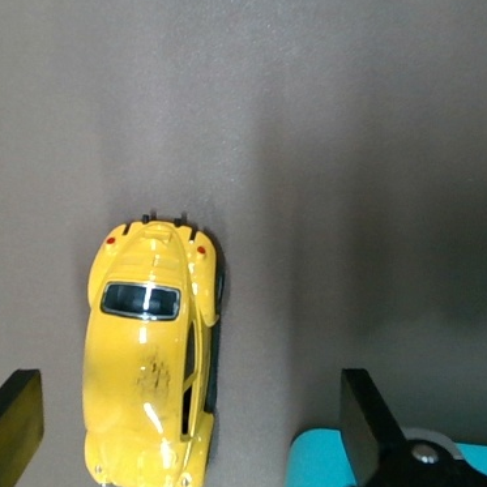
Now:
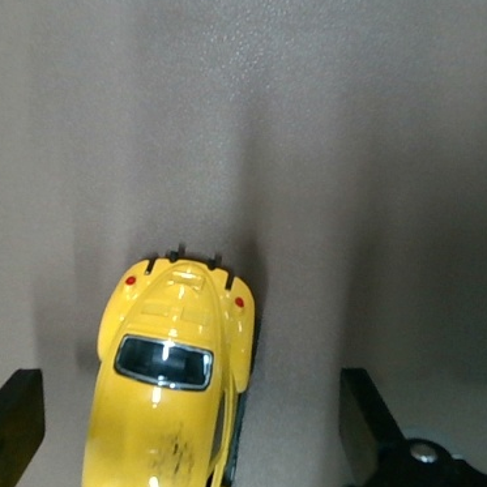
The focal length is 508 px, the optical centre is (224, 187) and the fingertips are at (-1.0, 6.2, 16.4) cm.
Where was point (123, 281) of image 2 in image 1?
[105, 242]
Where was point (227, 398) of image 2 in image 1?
[196, 328]
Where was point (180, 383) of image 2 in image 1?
[154, 315]
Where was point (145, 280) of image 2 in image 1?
[123, 239]
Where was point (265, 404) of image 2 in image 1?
[237, 337]
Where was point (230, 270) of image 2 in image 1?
[194, 226]
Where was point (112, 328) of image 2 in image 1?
[98, 279]
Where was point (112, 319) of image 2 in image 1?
[98, 272]
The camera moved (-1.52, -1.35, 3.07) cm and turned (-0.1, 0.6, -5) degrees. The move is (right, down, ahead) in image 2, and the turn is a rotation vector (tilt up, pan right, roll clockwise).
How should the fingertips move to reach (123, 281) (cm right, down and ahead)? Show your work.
In image 1: (105, 242)
Lens distortion: small
Corrected for the turn = (105, 242) rotated by (0.1, -0.6, 5) degrees = (95, 230)
Parallax in y = 230 - 281 = -51 px
Pixels from centre = 230 - 187 = 43 px
Depth = (focal length × move down - pixels from centre × move ahead) / parallax = (508 × (-1.35) - 43 × 3.07) / (-51) = (-685.8 - 132.01) / (-51) = -817.81 / (-51) = 16.0 cm
Right of the camera = (x - centre x) × depth / focal length = (123 - 224) × 16.0 / 508 = -3.2 cm
Down from the camera = (y - centre y) × depth / focal length = (281 - 187) × 16.0 / 508 = 3.0 cm
From the fingertips = (right, down, depth) - fingertips = (-3.2, 3.0, 16.0) - (-1.0, 6.2, 16.4) = (-2.2, -3.2, -0.4) cm
Is that point where the fingertips would close? no
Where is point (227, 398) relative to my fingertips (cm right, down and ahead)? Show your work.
In image 1: (196, 328)
Lens distortion: small
Corrected for the turn = (196, 328) rotated by (0.1, -0.6, 5) degrees = (179, 324)
Parallax in y = 324 - 398 = -74 px
Pixels from centre = 324 - 187 = 137 px
Depth = (focal length × move down - pixels from centre × move ahead) / parallax = (508 × (-1.35) - 137 × 3.07) / (-74) = (-685.8 - 420.59) / (-74) = -1106.39 / (-74) = 15.0 cm
Right of the camera = (x - centre x) × depth / focal length = (227 - 224) × 15.0 / 508 = 0.1 cm
Down from the camera = (y - centre y) × depth / focal length = (398 - 187) × 15.0 / 508 = 6.2 cm
From the fingertips = (right, down, depth) - fingertips = (0.1, 6.2, 15.0) - (-1.0, 6.2, 16.4) = (1.1, 0.0, -1.4) cm
Is that point where the fingertips would close? yes
